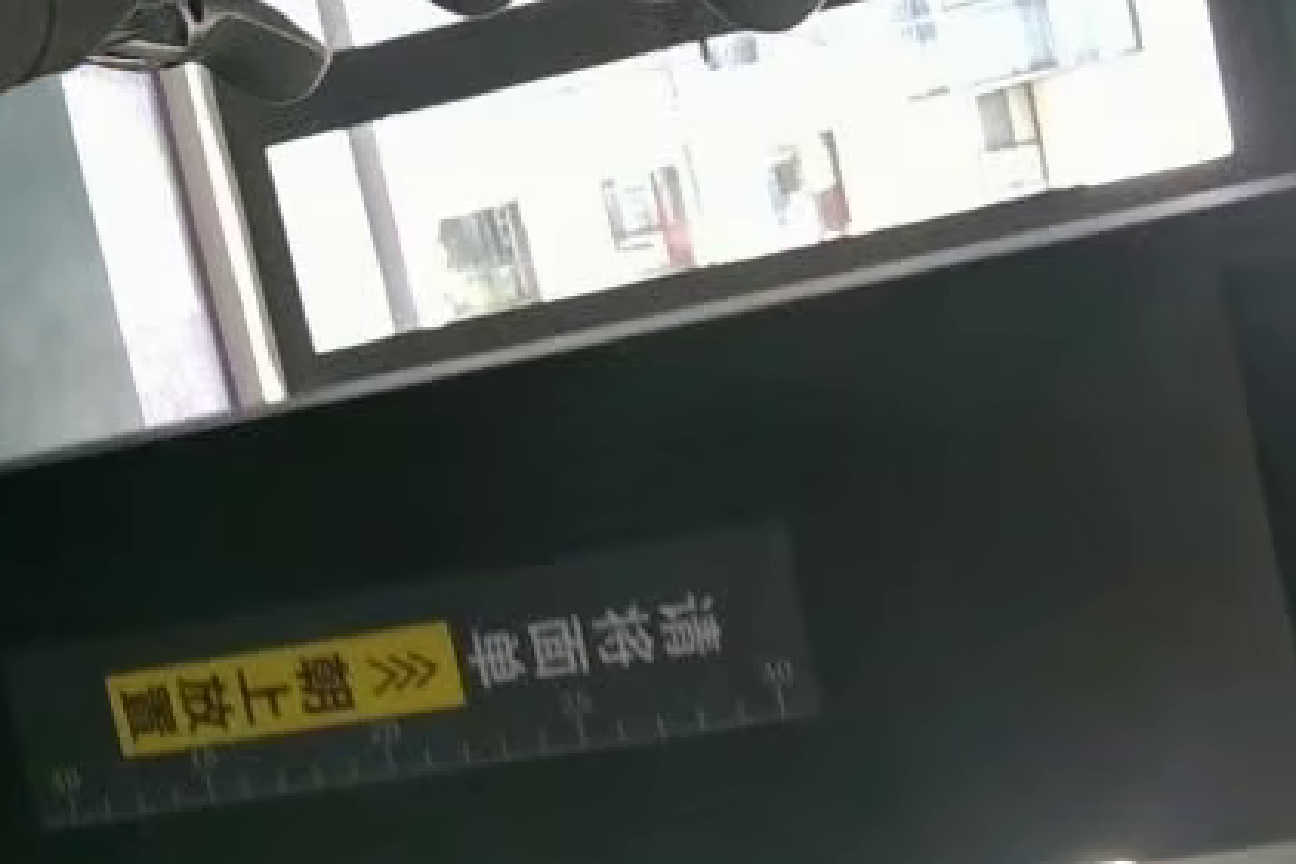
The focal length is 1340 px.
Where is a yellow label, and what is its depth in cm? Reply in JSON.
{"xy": [378, 674], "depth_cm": 34.3}
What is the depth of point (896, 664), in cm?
32.1
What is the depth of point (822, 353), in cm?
31.7
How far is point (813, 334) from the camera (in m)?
0.32
